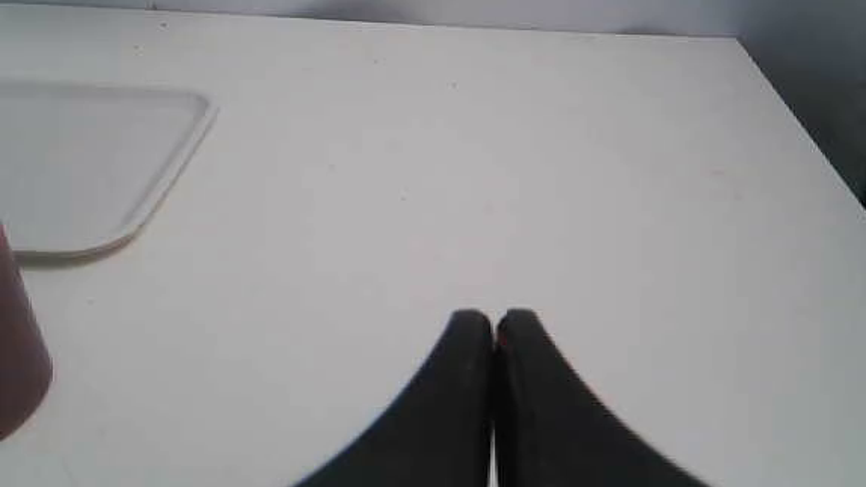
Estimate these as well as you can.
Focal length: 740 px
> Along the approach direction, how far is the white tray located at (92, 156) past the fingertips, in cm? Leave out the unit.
35.8
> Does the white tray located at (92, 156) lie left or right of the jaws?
left
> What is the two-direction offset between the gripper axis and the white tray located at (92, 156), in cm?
left by 24.5; down by 7.1
